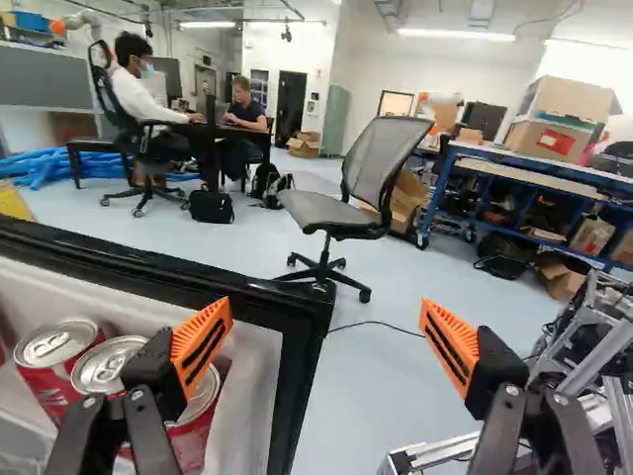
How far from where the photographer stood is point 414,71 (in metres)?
5.60

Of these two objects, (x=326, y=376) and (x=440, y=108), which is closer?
(x=326, y=376)

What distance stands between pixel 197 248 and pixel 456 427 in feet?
5.82

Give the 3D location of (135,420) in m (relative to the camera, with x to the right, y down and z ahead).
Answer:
(-0.074, 0.068, 0.090)

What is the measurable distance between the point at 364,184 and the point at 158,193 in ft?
6.89

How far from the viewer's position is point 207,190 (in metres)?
2.26

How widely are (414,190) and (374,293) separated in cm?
137.9

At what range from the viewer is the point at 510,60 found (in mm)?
4815

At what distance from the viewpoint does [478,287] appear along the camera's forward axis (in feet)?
6.11

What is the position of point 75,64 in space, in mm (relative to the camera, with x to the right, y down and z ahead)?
(-2698, -1951, 2418)

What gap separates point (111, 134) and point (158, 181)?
3.921ft

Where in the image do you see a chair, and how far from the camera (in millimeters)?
[336, 214], 1180 millimeters

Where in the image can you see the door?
(148,270)

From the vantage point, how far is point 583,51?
13.580ft

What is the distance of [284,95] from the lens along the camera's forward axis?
21.221ft

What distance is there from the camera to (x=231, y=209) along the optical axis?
2.14 m

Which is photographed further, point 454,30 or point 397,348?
point 454,30

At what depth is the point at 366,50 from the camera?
5.82 meters
